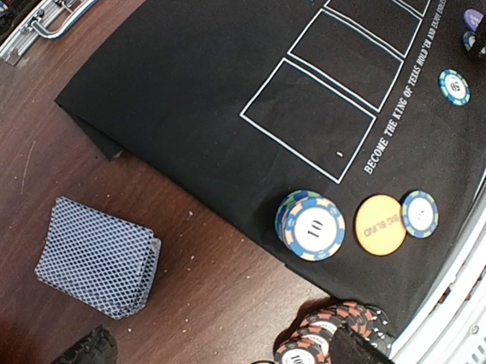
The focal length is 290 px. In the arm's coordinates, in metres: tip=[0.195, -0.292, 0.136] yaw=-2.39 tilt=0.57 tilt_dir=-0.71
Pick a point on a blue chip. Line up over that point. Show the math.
Blue chip: at (420, 208)
Spot straight below the gripper: (236, 285)
Error right in the picture ≈ 0.157 m
Error up in the picture ≈ 0.056 m
Picture right, in the arm's axes = (cos(yaw), sin(yaw)) = (cos(-2.39), sin(-2.39)) = (-0.731, -0.683)
Picture up, in the arm's axes = (-sin(yaw), cos(yaw)) = (0.683, -0.731)
Move = error right * picture right + error up * picture up = 0.157 * (-0.731, -0.683) + 0.056 * (0.683, -0.731) = (-0.077, -0.148) m
New position = tip + move = (0.195, -0.292) + (-0.077, -0.148) = (0.118, -0.440) m
Length of the move = sqrt((-0.077)^2 + (-0.148)^2) = 0.167 m
Lined up before the move (within 0.02 m)? 0.167 >= 0.02, so no
